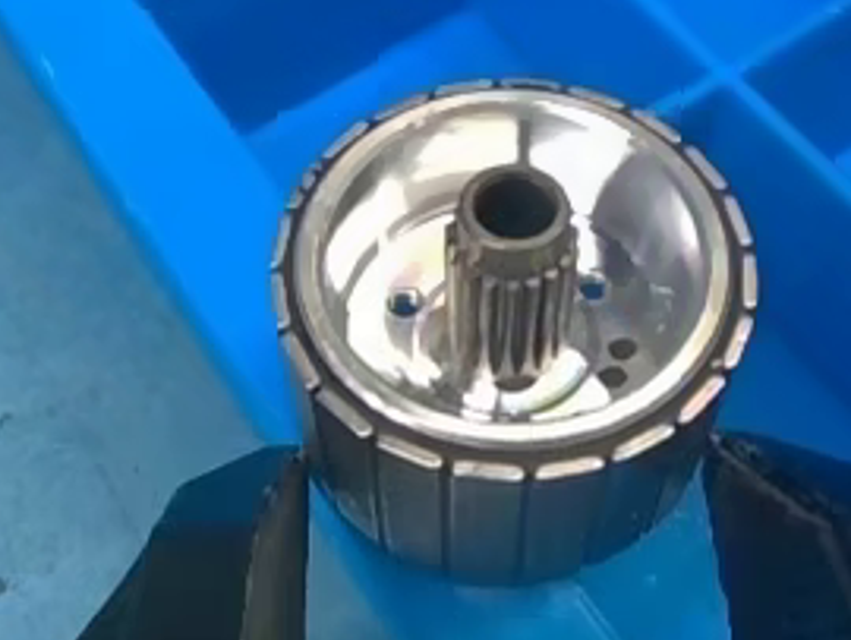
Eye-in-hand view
Input: For a two-finger grasp, how wide is the metal roller @ (x=515, y=275)? Give it in centimetres. A rough figure will do. Digits only.
Output: 4
Input: Looking at this photo, what's the depth of the metal roller @ (x=515, y=275)? Give it in centimetres. A rough figure will do. Digits only.
Output: 10
